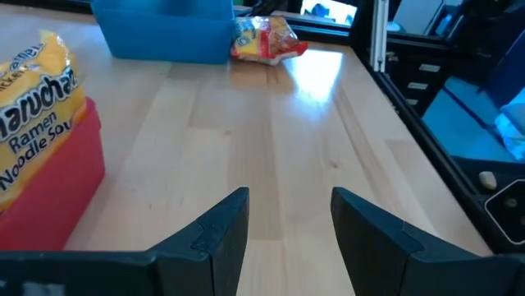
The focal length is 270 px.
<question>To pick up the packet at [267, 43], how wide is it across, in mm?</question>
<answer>Approximately 110 mm</answer>
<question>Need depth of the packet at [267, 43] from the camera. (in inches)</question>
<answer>Approximately 16.2 in</answer>
